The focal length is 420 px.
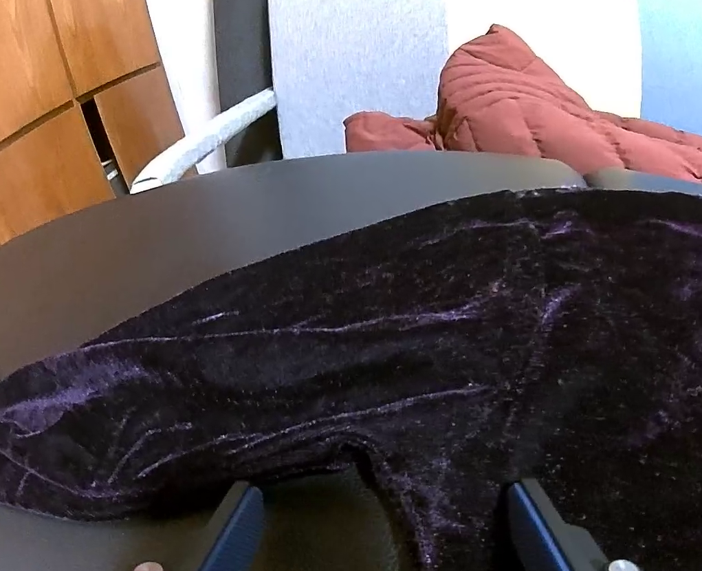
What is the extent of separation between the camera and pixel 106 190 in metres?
1.016

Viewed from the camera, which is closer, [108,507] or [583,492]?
[583,492]

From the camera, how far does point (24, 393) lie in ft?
0.554

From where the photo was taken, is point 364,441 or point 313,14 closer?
point 364,441

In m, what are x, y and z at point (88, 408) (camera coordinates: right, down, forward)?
(-0.119, 0.048, 0.157)

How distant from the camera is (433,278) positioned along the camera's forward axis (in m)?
0.180

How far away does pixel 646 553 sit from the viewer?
0.080 metres

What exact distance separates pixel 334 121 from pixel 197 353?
811 mm

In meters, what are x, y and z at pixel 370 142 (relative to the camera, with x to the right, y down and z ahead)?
(0.028, -0.234, 0.663)

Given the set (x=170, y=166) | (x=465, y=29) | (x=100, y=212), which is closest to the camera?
(x=100, y=212)

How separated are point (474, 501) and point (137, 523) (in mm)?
123

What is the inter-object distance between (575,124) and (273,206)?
394mm

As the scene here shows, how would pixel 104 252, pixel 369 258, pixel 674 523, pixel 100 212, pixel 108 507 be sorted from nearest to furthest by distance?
pixel 674 523
pixel 108 507
pixel 369 258
pixel 104 252
pixel 100 212

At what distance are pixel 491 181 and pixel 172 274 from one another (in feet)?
0.765

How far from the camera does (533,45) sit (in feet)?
2.202

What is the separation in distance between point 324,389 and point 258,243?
0.154m

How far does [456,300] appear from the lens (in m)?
0.168

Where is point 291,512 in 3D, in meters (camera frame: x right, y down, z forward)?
(-0.021, 0.072, 0.122)

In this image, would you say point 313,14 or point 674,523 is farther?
point 313,14

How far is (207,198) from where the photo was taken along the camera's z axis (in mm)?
367

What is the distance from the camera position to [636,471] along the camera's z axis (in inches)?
3.98

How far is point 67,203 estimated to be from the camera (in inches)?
34.88

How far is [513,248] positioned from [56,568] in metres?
0.250
